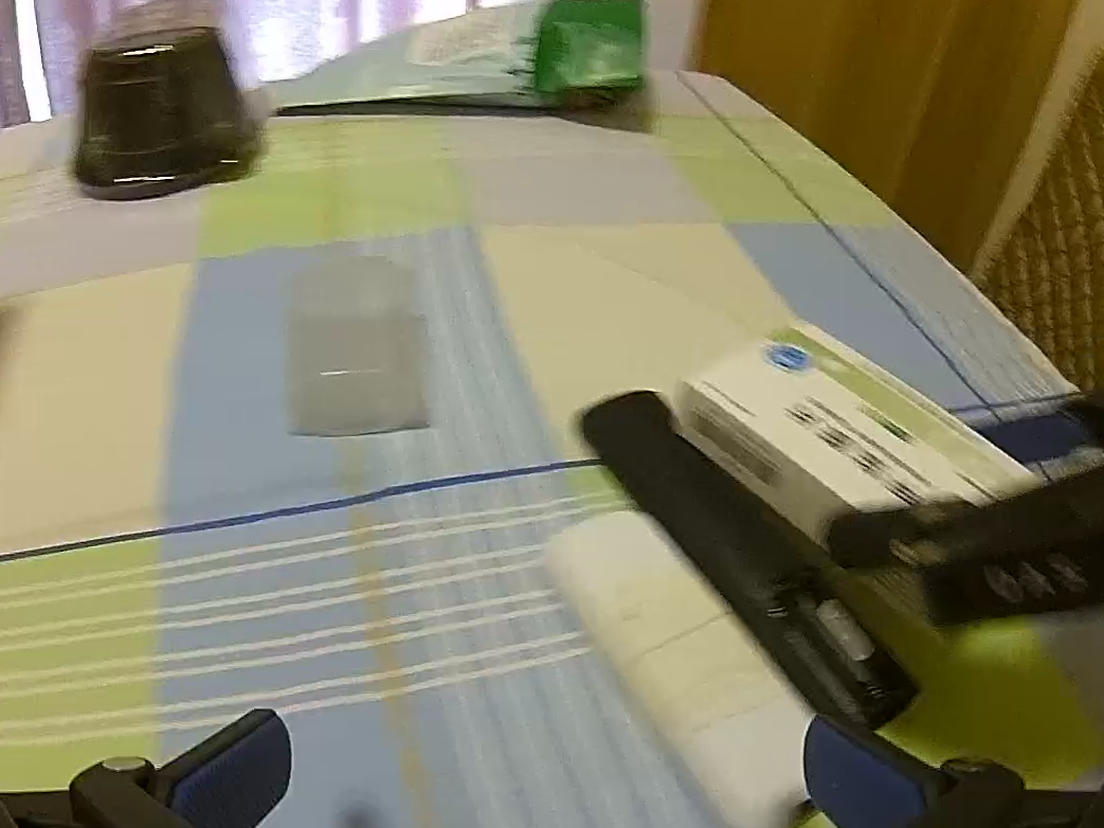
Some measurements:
will need to grip the white oblong remote, how wide is it
Report lengths in centimetres.

3.9

I'd like the distance from the camera to the long black remote control. Report lengths in centimetres.

24.5

Give me the range from the camera to the white oblong remote. Report lengths in centimetres.

21.2

